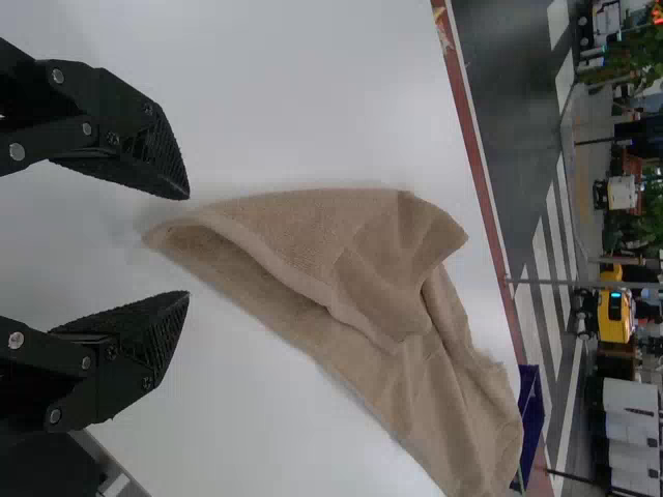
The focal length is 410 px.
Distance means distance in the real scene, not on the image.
**Length of the straight line joining pixel [123, 421] and pixel [207, 352]?**
around 2.5 in

**Please give distance of pixel [226, 445] from pixel [528, 325].**
around 180.4 in

**Tell me: pixel [123, 421] or pixel [611, 338], which is nearer the camera?**
pixel [123, 421]

**How far would I have to move to get from pixel [636, 480] to pixel [370, 470] in a straight line?**
around 377.3 in

**Depth reading at pixel [207, 352]?**
around 11.0 in

**How far is pixel [636, 480] beyond pixel [528, 325] as seen from the camera?**
around 116.7 in

**How much distance separates the camera from pixel [370, 470]?**
around 16.7 in

